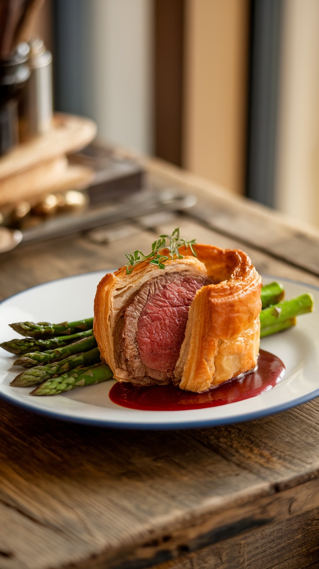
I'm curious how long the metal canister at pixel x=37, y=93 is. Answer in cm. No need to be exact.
10 cm.
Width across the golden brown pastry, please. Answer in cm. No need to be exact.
11 cm.
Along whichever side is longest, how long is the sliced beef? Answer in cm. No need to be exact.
8 cm.
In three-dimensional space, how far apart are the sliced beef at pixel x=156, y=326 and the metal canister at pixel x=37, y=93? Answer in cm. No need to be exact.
50 cm.
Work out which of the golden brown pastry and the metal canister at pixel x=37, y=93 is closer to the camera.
The golden brown pastry.
